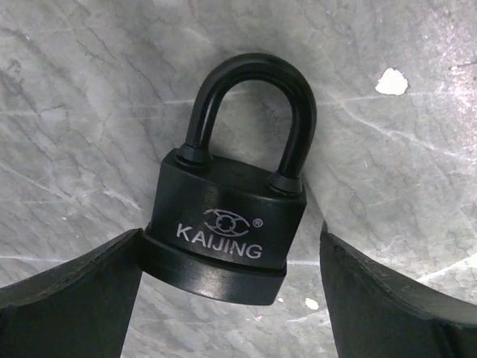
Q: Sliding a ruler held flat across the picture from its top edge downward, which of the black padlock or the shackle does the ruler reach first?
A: the shackle
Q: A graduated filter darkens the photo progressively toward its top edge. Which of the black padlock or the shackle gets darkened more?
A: the shackle
